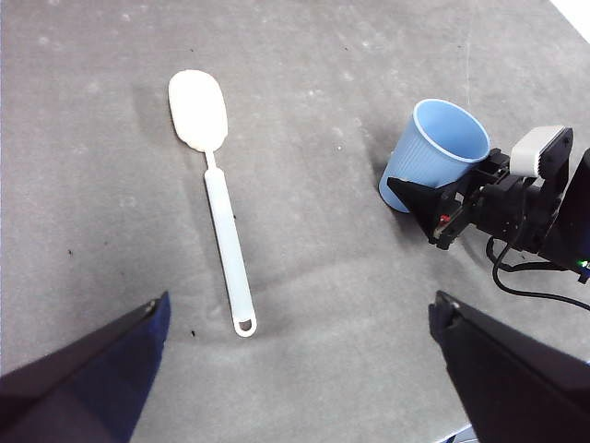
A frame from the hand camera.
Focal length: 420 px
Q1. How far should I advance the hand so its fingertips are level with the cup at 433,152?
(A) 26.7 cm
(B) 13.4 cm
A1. A

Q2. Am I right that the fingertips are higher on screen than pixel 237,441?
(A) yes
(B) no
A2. A

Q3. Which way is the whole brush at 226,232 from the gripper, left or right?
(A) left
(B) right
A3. A

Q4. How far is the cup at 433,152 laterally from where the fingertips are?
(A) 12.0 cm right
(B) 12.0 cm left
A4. A

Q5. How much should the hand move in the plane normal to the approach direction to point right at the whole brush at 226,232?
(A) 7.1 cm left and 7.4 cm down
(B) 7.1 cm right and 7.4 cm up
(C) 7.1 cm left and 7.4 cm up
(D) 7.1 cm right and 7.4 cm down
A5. A

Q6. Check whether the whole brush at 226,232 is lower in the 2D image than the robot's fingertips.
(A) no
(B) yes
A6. A

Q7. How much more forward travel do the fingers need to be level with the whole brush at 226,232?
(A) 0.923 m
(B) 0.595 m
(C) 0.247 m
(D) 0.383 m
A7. C

